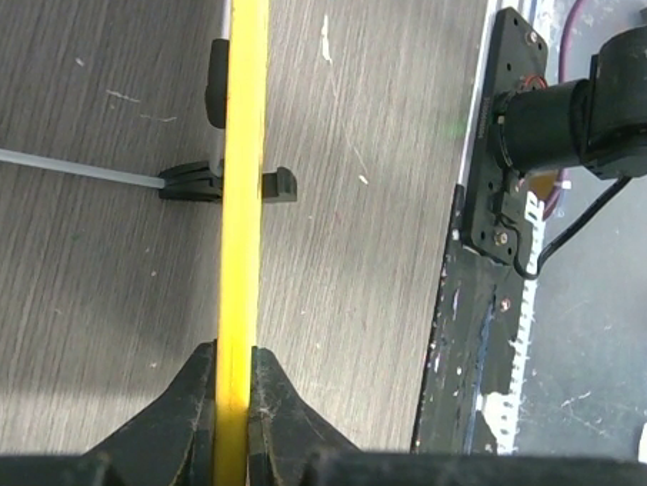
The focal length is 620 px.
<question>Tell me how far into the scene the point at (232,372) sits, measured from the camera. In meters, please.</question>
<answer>0.104</answer>
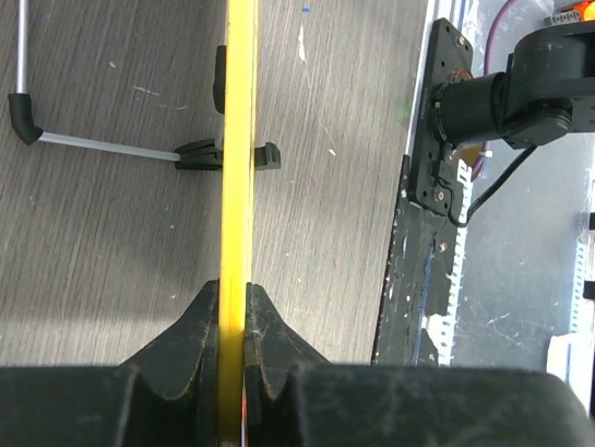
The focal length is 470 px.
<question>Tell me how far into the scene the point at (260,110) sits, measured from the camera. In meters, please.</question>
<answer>0.347</answer>
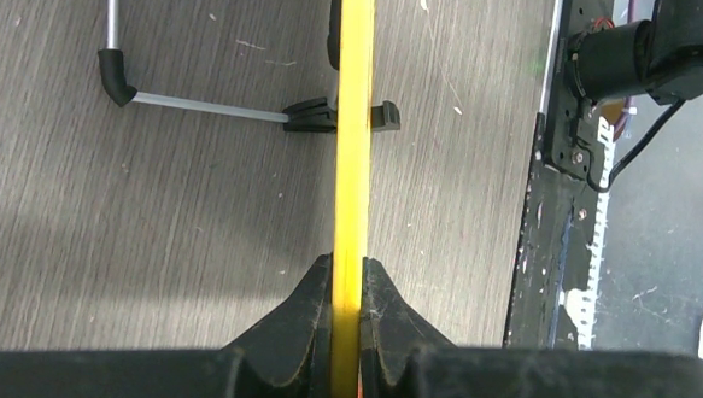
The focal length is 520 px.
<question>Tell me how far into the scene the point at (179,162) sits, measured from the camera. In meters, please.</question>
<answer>0.266</answer>
